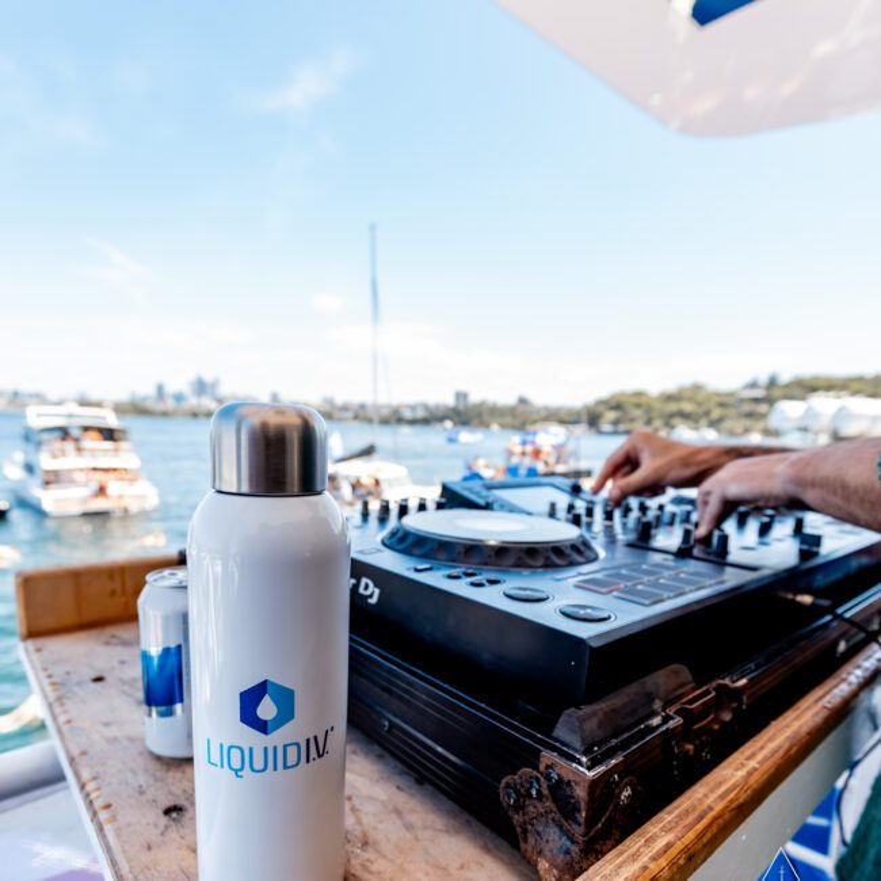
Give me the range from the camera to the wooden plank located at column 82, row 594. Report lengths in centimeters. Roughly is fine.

63

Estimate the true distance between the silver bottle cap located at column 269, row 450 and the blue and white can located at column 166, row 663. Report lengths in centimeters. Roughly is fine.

22

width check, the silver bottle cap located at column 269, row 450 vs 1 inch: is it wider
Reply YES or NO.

YES

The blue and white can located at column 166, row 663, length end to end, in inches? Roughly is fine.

5

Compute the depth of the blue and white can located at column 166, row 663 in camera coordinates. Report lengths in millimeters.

436

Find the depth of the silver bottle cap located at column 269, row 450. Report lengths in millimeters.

304

